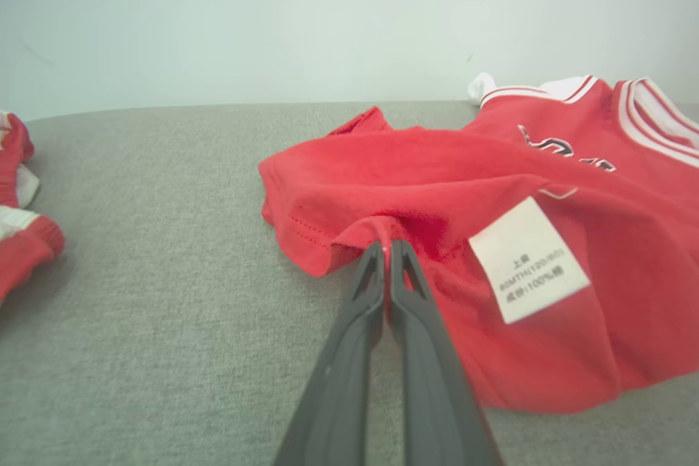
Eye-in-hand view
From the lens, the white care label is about 101 mm away.
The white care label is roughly 26 mm across.
